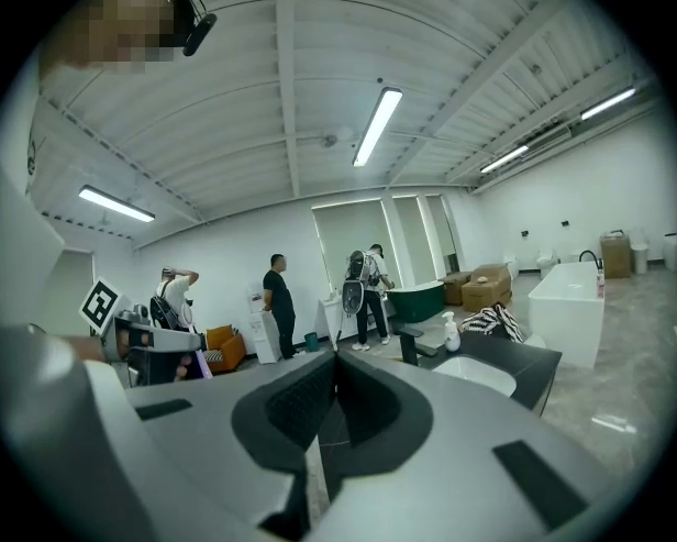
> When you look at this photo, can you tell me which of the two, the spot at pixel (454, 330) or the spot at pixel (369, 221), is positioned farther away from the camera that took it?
spot at pixel (369, 221)
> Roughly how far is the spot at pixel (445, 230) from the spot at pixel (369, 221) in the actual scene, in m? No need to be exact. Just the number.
2.1
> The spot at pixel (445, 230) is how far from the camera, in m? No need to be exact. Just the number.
3.7
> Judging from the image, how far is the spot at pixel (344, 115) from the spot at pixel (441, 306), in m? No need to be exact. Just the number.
3.3
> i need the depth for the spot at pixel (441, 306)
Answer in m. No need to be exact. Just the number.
2.7
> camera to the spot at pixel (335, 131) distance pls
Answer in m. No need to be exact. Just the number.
1.4
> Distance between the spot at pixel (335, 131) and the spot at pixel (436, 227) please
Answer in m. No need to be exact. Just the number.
3.3
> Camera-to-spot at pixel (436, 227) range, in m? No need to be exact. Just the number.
3.6
